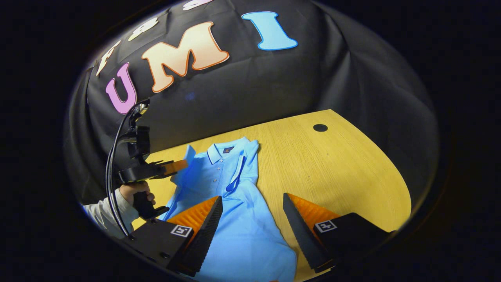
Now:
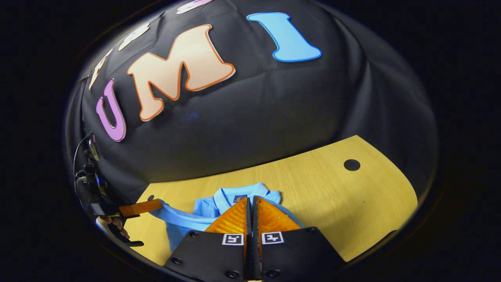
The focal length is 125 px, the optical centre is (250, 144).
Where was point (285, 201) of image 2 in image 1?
[263, 150]
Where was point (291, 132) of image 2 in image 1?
[270, 101]
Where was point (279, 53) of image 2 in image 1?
[263, 44]
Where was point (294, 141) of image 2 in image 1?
[273, 109]
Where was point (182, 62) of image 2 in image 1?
[190, 50]
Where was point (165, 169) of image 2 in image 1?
[168, 134]
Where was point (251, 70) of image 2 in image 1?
[241, 55]
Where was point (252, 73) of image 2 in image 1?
[241, 58]
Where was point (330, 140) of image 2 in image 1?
[306, 110]
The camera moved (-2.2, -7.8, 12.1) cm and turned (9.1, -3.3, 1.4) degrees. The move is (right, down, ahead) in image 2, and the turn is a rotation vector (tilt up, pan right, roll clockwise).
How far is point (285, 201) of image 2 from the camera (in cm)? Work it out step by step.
Same point in image 1: (263, 150)
Lens distortion: too large to triangulate
Depth ≈ 26.6 cm
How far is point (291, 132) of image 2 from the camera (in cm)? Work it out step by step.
Same point in image 1: (270, 101)
Lens distortion: too large to triangulate
Depth ≈ 37.8 cm
